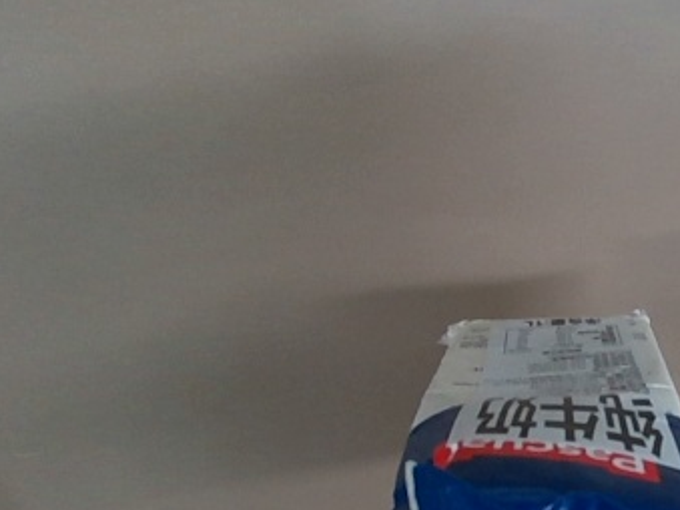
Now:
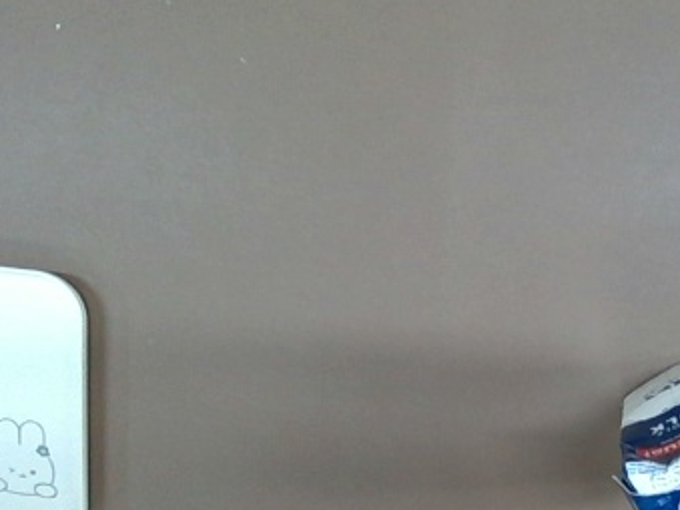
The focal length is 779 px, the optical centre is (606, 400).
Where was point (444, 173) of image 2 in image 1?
[384, 116]
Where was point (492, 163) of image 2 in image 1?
[456, 81]
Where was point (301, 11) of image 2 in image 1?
out of view
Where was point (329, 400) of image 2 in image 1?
[320, 475]
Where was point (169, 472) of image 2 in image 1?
out of view
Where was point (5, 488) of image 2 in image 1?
out of view
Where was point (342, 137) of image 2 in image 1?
[198, 96]
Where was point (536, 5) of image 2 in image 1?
out of view
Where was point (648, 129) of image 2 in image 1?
out of view
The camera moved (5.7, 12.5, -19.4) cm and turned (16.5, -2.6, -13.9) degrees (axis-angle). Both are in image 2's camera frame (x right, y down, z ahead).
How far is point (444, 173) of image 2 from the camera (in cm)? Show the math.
In image 1: (384, 116)
Lens distortion: small
Corrected for the turn = (384, 116) rotated by (-16.5, 2.6, 13.9) degrees = (478, 315)
Disparity in y = 315 - 173 = 142 px
Pixels from centre = 315 - 400 = -85 px
Depth = (focal length · move down - pixels from centre · move ahead) / disparity = (779 · 12.5 - (-85) · (-19.4)) / 142 = (9737.5 - 1649) / 142 = 8088.5 / 142 = 57.0 cm
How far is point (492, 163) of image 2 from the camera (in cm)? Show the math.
In image 1: (456, 81)
Lens distortion: small
Corrected for the turn = (456, 81) rotated by (-16.5, 2.6, 13.9) degrees = (551, 301)
Disparity in y = 301 - 163 = 138 px
Pixels from centre = 301 - 400 = -99 px
Depth = (focal length · move down - pixels from centre · move ahead) / disparity = (779 · 12.5 - (-99) · (-19.4)) / 138 = (9737.5 - 1920.6) / 138 = 7816.9 / 138 = 56.6 cm
